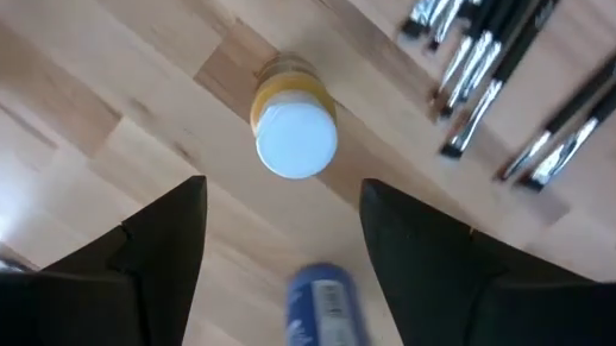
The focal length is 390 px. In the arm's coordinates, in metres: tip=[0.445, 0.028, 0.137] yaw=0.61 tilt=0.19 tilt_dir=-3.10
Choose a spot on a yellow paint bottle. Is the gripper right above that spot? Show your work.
Yellow paint bottle: pixel (293, 115)
Spot straight below the gripper: (293, 173)
Gap right in the image ≈ 0.000 m
Gap up in the image ≈ 0.021 m
Image right, in the arm's axes = (cos(yaw), sin(yaw)) = (cos(0.61), sin(0.61)) = (0.820, 0.573)
Image up, in the arm's axes = (-sin(yaw), cos(yaw)) = (-0.573, 0.820)
Move = gap right × image right + gap up × image up = 0.000 × (0.820, 0.573) + 0.021 × (-0.573, 0.820) = (-0.012, 0.017) m
Goal = tip + move = (0.445, 0.028) + (-0.012, 0.017) = (0.433, 0.045) m
Length of the move = √((-0.012)² + 0.017²) = 0.021 m
Lined up (within 0.02 m)? 0.021 ≥ 0.02, so no
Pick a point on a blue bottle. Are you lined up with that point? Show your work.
Blue bottle: pixel (325, 318)
Spot straight below the gripper: (293, 173)
Gap right in the image ≈ 0.016 m
Gap up in the image ≈ -0.105 m
Image right, in the arm's axes = (cos(yaw), sin(yaw)) = (cos(0.61), sin(0.61)) = (0.820, 0.573)
Image up, in the arm's axes = (-sin(yaw), cos(yaw)) = (-0.573, 0.820)
Move = gap right × image right + gap up × image up = 0.016 × (0.820, 0.573) + (-0.105) × (-0.573, 0.820) = (0.073, -0.077) m
Goal = tip + move = (0.445, 0.028) + (0.073, -0.077) = (0.518, -0.049) m
Length of the move = √(0.073² + (-0.077)²) = 0.106 m
Lined up (within 0.02 m)? 0.106 ≥ 0.02, so no
